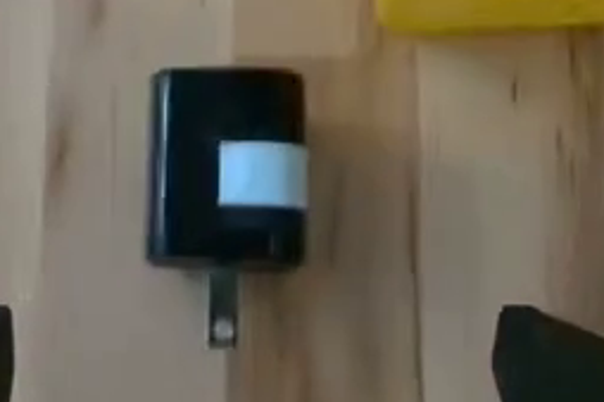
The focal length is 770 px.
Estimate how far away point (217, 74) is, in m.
0.156
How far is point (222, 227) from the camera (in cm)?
15.2
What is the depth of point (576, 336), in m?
0.092
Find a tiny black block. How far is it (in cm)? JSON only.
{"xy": [229, 201], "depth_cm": 15.1}
